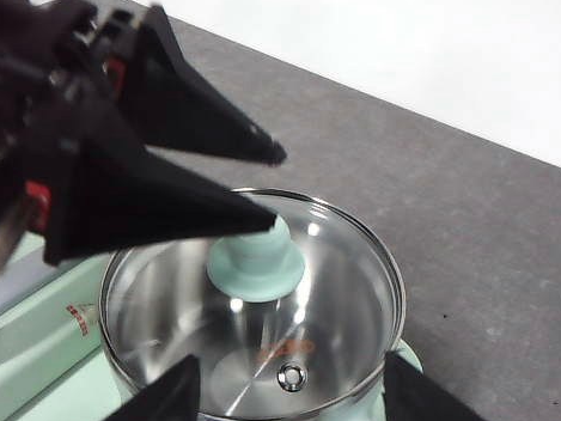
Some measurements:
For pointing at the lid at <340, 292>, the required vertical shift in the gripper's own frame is down.
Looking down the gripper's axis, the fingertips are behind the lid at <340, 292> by 179 millimeters.
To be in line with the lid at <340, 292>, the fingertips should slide 29 millimeters to the right.
